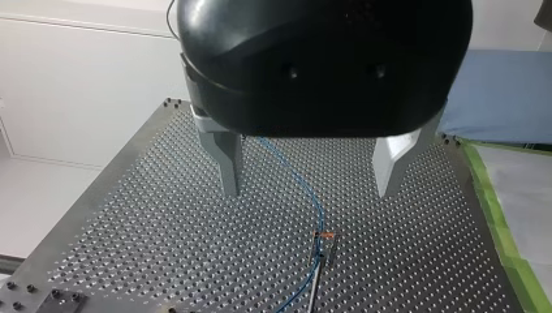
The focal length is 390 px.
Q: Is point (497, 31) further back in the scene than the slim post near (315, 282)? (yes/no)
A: Yes.
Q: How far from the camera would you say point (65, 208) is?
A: 1.71m.
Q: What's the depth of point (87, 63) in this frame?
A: 1.61m.
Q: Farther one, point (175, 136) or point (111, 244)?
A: Point (175, 136).
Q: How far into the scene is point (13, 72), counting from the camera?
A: 1.68m.
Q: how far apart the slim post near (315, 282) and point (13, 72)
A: 1.73m.
